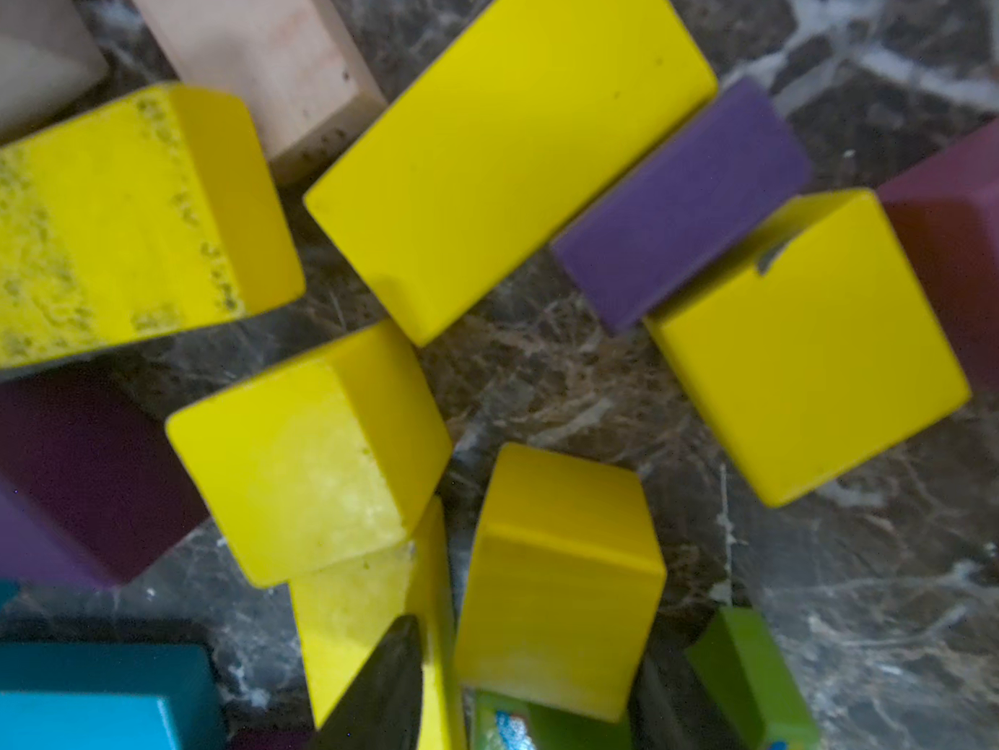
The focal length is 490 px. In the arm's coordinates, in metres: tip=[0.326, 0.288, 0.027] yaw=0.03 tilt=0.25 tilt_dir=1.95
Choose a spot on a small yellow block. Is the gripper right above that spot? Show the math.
Small yellow block: pixel (557, 574)
Spot straight below the gripper: (526, 635)
Offset right in the picture ~ 0.006 m
Offset up in the picture ~ 0.021 m
Picture right, in the arm's axes = (cos(yaw), sin(yaw)) = (cos(0.03), sin(0.03)) = (1.000, 0.030)
Picture up, in the arm's axes = (-sin(yaw), cos(yaw)) = (-0.030, 1.000)
Move = offset right * picture right + offset up * picture up = 0.006 * (1.000, 0.030) + 0.021 * (-0.030, 1.000) = (0.005, 0.021) m
Goal = tip + move = (0.326, 0.288) + (0.005, 0.021) = (0.331, 0.309) m
Length of the move = sqrt(0.005**2 + 0.021**2) = 0.022 m
Lined up (within 0.02 m)? 0.022 >= 0.02, so no
